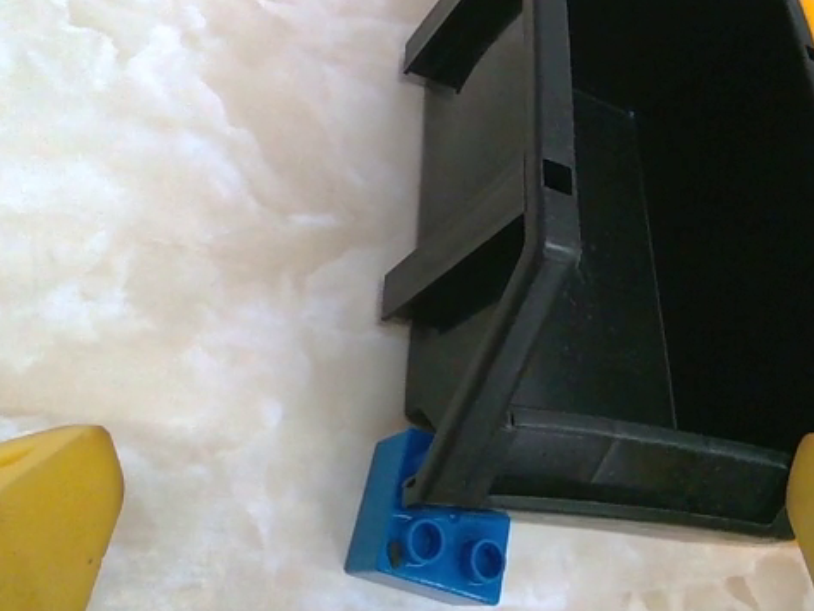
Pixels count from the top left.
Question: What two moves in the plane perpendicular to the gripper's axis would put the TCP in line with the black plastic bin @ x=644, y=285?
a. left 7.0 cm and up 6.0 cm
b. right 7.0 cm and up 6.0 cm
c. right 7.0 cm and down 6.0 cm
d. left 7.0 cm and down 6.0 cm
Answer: c

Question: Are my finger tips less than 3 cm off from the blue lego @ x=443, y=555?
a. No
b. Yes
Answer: a

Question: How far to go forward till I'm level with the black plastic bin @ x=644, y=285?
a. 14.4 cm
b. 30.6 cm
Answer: a

